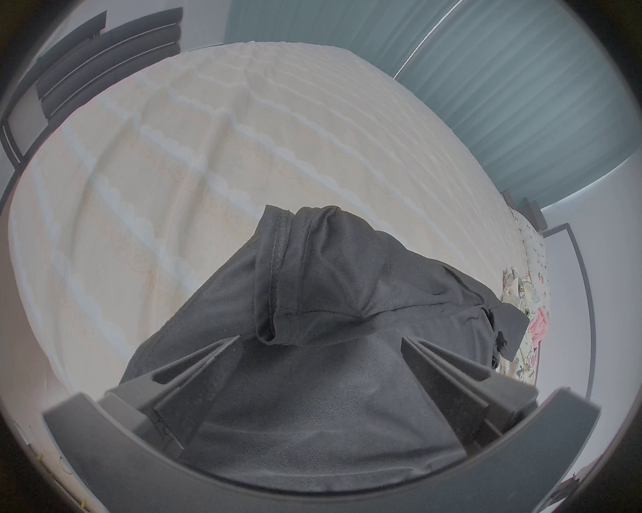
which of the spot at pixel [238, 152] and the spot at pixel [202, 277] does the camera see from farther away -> spot at pixel [238, 152]
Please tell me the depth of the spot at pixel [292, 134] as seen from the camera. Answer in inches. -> 7.1
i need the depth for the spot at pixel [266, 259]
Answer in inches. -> 4.7
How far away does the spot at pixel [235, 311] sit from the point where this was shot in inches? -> 4.1
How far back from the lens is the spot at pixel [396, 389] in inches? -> 5.2
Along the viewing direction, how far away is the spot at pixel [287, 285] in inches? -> 4.7
